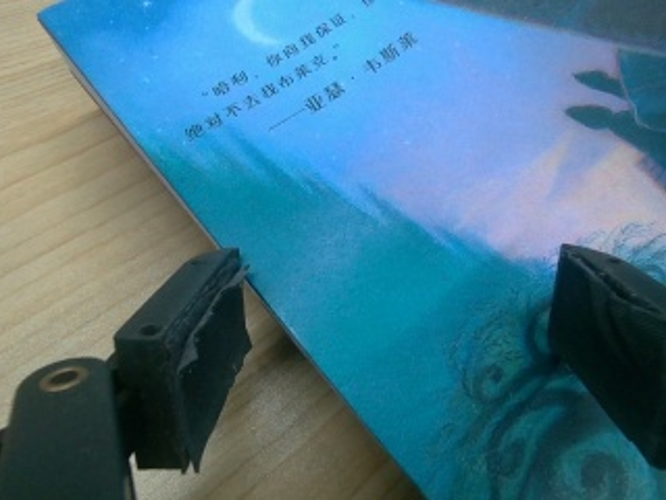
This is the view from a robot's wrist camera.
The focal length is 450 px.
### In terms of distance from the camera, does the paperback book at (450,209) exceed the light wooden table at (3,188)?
no

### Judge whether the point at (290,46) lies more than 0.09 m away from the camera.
yes

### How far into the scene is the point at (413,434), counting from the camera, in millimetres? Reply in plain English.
The range from the camera to the point at (413,434) is 85 mm.

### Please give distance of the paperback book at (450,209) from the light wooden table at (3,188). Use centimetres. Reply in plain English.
Measured in 3D, the distance from the paperback book at (450,209) to the light wooden table at (3,188) is 13.1 cm.

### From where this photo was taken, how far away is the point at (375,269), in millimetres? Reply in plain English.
The camera sees the point at (375,269) at a depth of 95 mm.

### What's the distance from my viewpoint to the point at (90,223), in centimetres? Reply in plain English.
The z-distance from the camera to the point at (90,223) is 13.6 cm.

